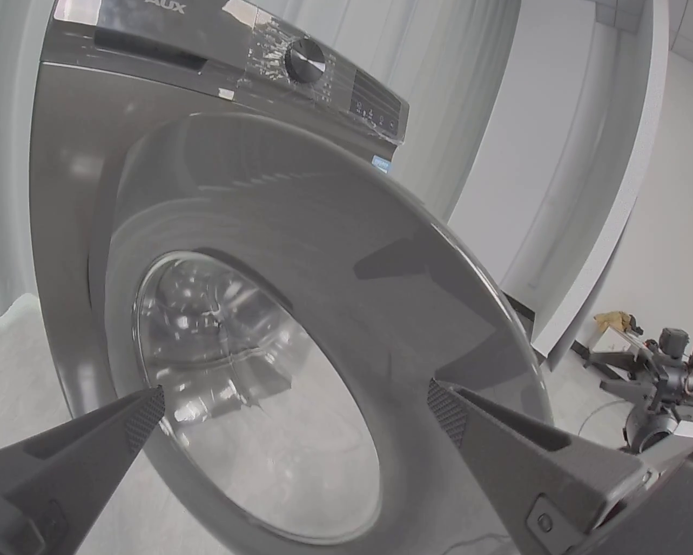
(1) What distance separates point <504, 271> from point <356, 26>?
[a] 231.8 cm [b] 163.0 cm [c] 114.7 cm [d] 80.6 cm
Solution: [a]
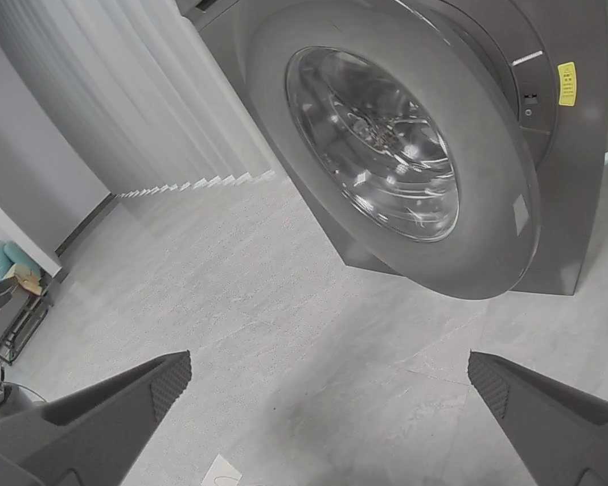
(2) What distance separates point <140, 215> from point <337, 371>?
[a] 474.1 cm [b] 231.5 cm
Solution: [b]
